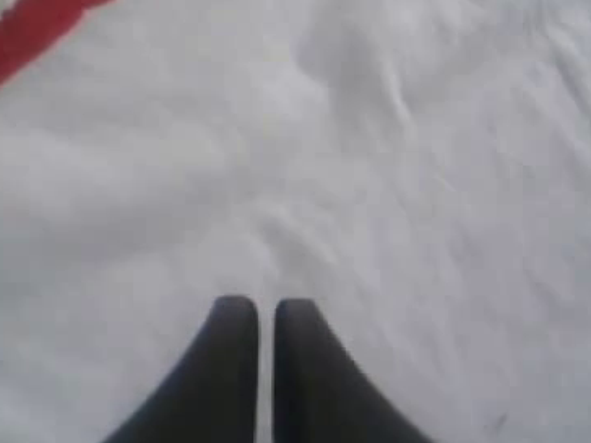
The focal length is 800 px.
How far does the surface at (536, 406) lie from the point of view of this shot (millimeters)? 295 millimeters
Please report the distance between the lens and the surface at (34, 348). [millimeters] 174 millimeters
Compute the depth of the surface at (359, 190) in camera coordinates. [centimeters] 24.7 centimeters
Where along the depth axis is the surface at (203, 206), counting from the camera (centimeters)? 20.7 centimeters
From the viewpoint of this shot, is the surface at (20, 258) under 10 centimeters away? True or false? false
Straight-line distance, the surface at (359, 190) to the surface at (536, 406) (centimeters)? 11.2 centimeters
